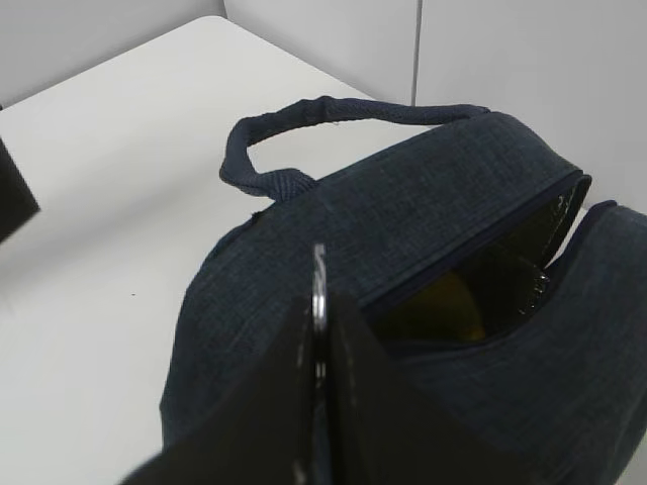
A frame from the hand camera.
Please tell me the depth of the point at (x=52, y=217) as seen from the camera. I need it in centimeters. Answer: Estimated at 53.1 centimeters.
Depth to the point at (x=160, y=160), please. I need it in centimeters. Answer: 58.0 centimeters from the camera.
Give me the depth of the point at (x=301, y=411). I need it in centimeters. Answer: That's 7.2 centimeters.
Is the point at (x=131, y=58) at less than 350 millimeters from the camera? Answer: no
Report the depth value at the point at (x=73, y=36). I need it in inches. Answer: Maybe 28.4 inches.
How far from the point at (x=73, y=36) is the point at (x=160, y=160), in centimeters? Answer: Roughly 29.6 centimeters.
